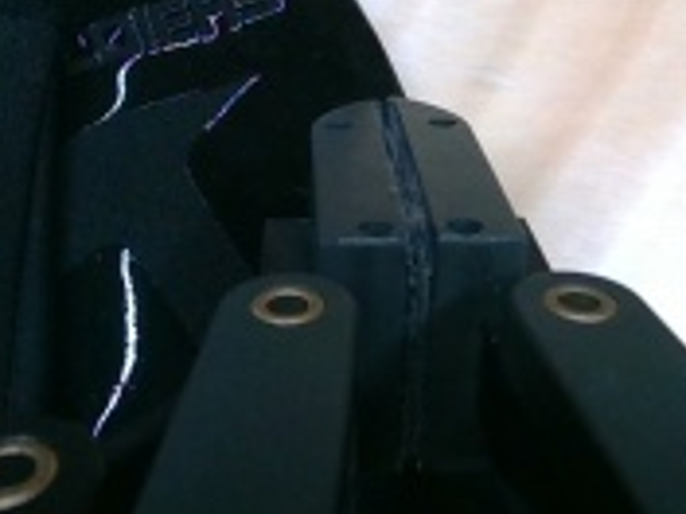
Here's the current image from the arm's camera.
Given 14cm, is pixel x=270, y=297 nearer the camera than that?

Yes

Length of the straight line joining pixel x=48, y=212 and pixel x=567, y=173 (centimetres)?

About 7.0cm

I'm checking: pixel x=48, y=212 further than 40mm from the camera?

Yes

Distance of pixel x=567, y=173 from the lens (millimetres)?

About 119mm

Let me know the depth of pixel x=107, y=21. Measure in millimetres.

About 103mm

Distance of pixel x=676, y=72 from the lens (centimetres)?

About 12.4cm

